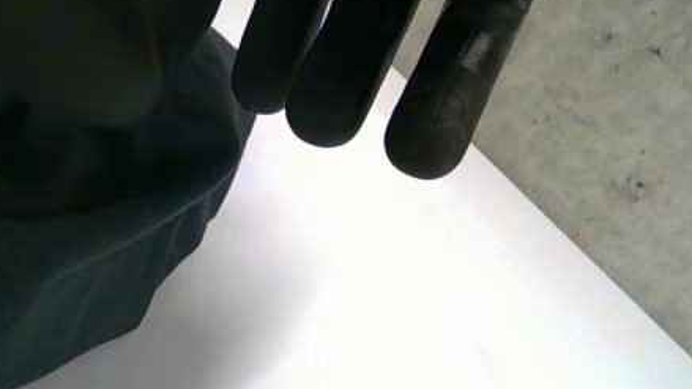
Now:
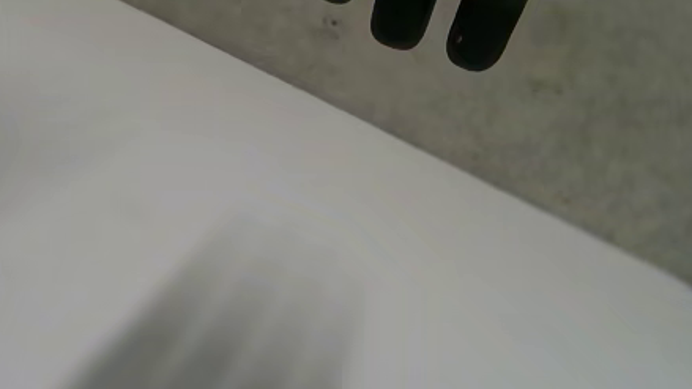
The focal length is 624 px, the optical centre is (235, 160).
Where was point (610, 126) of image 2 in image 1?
out of view
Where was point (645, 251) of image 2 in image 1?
out of view
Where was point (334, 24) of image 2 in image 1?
[639, 186]
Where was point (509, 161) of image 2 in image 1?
out of view
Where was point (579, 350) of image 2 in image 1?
out of view
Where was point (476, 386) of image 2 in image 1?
out of view
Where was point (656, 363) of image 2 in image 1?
out of view
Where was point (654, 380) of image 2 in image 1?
out of view
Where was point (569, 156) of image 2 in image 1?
out of view
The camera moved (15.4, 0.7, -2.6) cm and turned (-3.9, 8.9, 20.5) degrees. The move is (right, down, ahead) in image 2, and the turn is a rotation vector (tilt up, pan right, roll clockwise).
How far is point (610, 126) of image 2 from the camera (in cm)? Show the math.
Same point in image 1: out of view, so can't triangulate
Depth by eye ≈ 57.2 cm
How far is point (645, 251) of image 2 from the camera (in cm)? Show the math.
Same point in image 1: out of view, so can't triangulate
Depth by eye ≈ 59.7 cm
